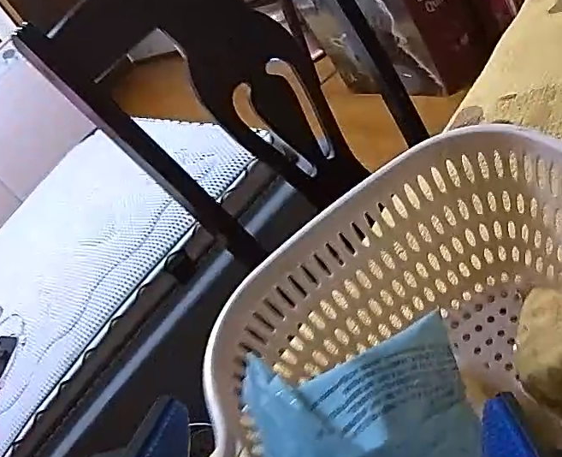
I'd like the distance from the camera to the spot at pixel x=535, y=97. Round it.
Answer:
28 centimetres.
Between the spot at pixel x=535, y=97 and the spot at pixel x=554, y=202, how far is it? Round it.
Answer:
13 centimetres.
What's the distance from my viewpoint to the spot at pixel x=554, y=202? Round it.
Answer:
19 centimetres.
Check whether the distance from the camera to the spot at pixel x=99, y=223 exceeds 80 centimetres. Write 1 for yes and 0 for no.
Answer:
1
